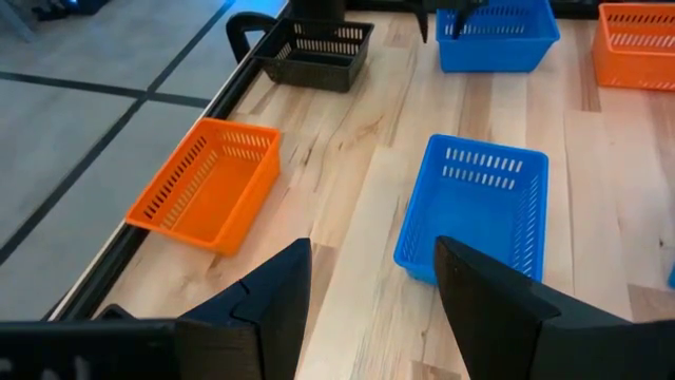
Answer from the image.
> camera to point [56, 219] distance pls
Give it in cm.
Approx. 151.6 cm
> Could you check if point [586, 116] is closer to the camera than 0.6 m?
Yes
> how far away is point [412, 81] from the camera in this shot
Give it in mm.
Approx. 499 mm
